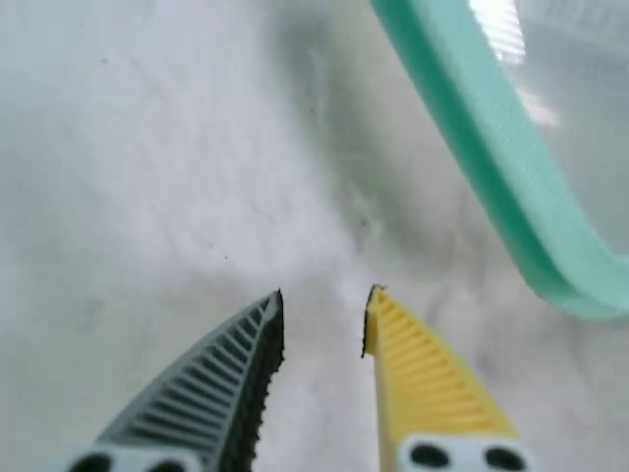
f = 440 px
- depth of pixel column 165, row 193: 5.8 in
- Distance (pixel column 421, row 286, pixel column 76, row 439): 5.0 in
- pixel column 76, row 439 camera range: 5.9 in
- measured depth of pixel column 388, row 191: 5.5 in
